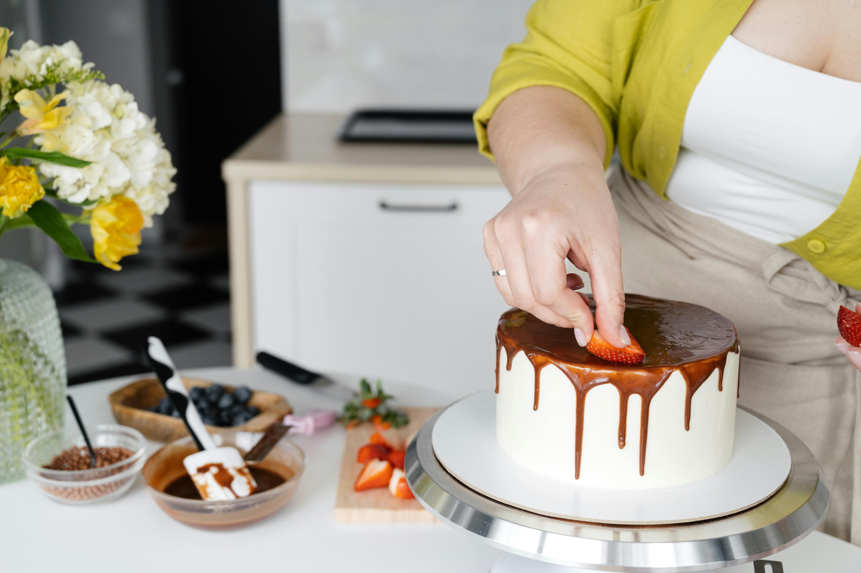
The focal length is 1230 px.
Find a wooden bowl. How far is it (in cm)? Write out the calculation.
Pixel: (175, 426)
Edges: (111, 407), (292, 411)
Apparent span = √((292 − 111)² + (411 − 407)²) = 181 px
Actual span ≈ 17.0 cm
Distance = focal length × actual span / apparent span = 1230 × 17.0 / 181 = 115.5 cm
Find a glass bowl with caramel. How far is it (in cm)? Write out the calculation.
Pixel: (224, 511)
Edges: (146, 487), (301, 475)
Apparent span = √((301 − 146)² + (487 − 475)²) = 155 px
Actual span ≈ 12.9 cm
Distance = focal length × actual span / apparent span = 1230 × 12.9 / 155 = 102.4 cm
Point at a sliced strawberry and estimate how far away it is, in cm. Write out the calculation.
Pixel: (614, 351)
Edges: (587, 344), (645, 356)
Apparent span = √((645 − 587)² + (356 − 344)²) = 59 px
Actual span ≈ 4.1 cm
Distance = focal length × actual span / apparent span = 1230 × 4.1 / 59 = 85.5 cm
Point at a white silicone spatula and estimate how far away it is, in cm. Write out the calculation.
Pixel: (211, 457)
Edges: (147, 339), (235, 498)
Apparent span = √((235 − 147)² + (498 − 339)²) = 182 px
Actual span ≈ 15.0 cm
Distance = focal length × actual span / apparent span = 1230 × 15.0 / 182 = 101.4 cm
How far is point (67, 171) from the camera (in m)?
0.991
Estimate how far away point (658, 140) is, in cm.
105.9
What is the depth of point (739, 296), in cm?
108.5
